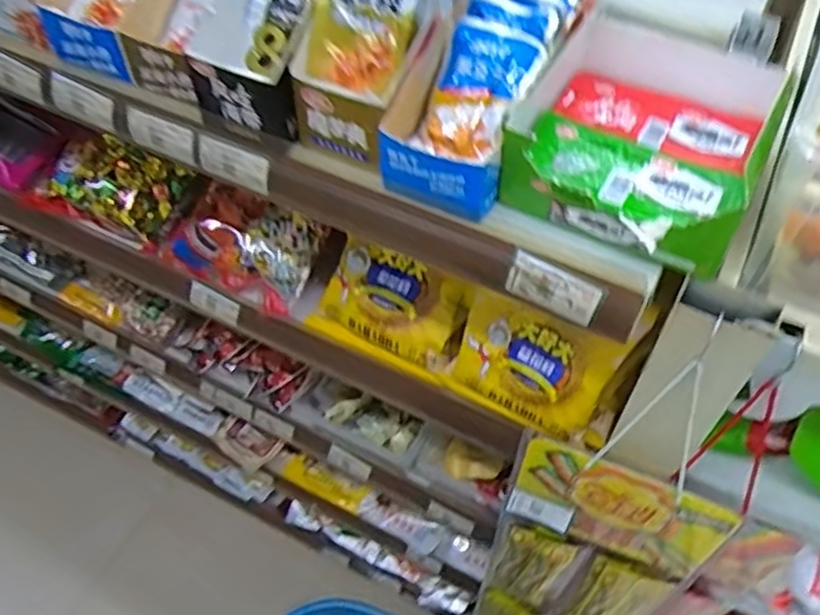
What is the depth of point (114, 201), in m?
0.701
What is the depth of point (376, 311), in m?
0.639
